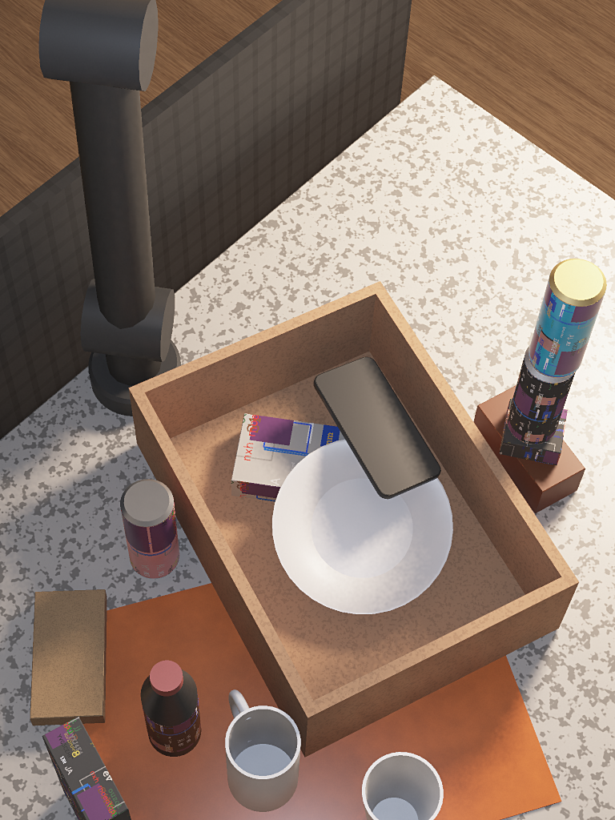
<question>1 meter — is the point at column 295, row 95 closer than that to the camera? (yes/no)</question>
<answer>no</answer>
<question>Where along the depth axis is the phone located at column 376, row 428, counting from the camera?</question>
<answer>1.63 meters</answer>
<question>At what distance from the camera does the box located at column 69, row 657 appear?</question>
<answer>1.56 meters</answer>
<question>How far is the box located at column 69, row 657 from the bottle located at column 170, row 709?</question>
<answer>0.17 meters</answer>
